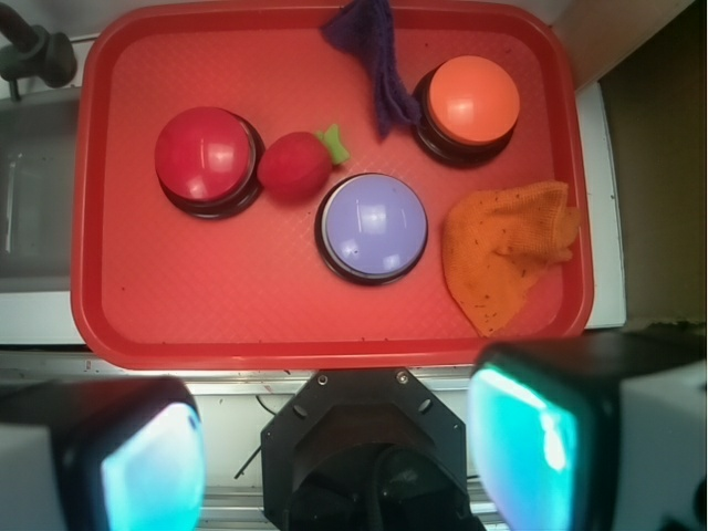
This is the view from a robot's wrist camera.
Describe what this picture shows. A robot's gripper is positioned near a red tray that holds three round domed buttons, a red plush item with a green top, and two cloths.
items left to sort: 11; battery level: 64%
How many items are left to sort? There are 11 items left to sort.
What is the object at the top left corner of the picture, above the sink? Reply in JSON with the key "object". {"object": "faucet"}
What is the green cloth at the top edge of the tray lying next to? The cloth at the top edge is purple, not green, and it lies next to the orange button.
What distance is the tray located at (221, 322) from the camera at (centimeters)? about 29.9 cm
